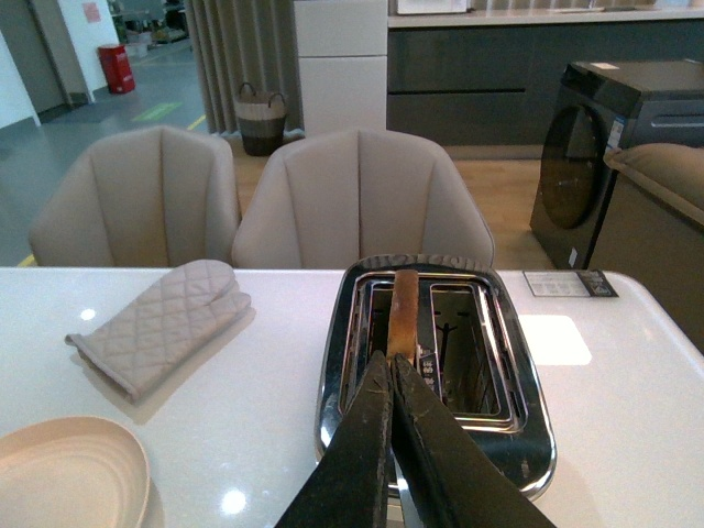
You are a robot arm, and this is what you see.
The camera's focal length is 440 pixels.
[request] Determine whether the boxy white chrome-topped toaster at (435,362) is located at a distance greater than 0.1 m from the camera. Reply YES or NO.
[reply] YES
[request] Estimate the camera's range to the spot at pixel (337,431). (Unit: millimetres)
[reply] 74 mm
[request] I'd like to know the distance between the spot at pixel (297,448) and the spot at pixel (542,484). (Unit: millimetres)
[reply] 295 mm
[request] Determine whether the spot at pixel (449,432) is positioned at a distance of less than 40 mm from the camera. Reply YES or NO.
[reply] NO
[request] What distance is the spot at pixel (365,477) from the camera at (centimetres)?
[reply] 6 cm
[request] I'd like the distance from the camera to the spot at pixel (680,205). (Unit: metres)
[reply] 1.22 m
